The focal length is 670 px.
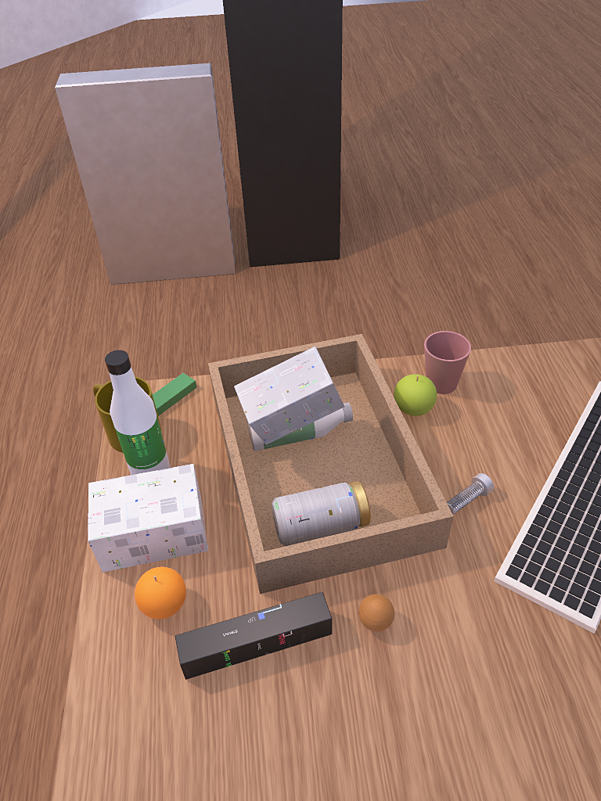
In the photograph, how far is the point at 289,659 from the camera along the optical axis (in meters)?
0.817

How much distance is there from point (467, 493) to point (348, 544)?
21.0cm

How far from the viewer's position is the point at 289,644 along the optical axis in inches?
32.38

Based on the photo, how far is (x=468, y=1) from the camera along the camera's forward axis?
469.8cm

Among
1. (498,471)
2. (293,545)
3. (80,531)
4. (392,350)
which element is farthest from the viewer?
(392,350)

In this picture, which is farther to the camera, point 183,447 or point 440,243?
point 440,243

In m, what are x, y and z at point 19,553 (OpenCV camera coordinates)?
(-0.694, 0.377, 1.664)

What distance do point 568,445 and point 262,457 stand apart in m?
0.465

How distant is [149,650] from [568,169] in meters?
2.841

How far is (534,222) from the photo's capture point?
2.655m

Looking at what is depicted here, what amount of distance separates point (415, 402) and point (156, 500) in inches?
16.59

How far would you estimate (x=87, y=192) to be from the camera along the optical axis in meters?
2.190

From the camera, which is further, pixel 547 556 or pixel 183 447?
pixel 183 447

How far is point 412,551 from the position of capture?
2.957 ft

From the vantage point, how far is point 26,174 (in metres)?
3.084

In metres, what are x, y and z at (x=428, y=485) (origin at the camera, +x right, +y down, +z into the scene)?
(0.171, 0.113, 0.902)

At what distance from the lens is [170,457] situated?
3.438 feet
